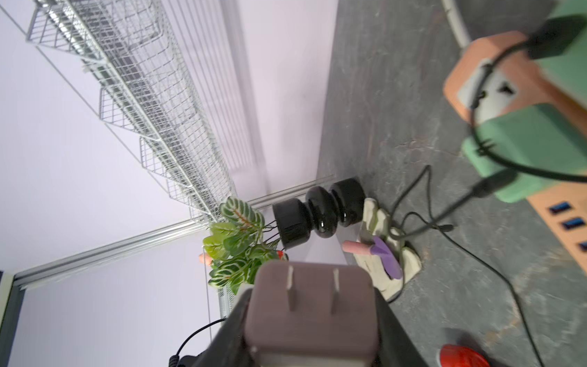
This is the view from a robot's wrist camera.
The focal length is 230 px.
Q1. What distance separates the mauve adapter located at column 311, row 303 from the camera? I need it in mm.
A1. about 71 millimeters

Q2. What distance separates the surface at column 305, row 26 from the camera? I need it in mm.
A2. about 429 millimeters

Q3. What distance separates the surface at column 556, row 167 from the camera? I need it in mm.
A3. about 105 millimeters

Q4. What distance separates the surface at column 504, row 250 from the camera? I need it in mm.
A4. about 207 millimeters

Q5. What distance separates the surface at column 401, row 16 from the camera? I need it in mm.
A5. about 248 millimeters

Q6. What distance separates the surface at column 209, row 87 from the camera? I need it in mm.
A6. about 483 millimeters

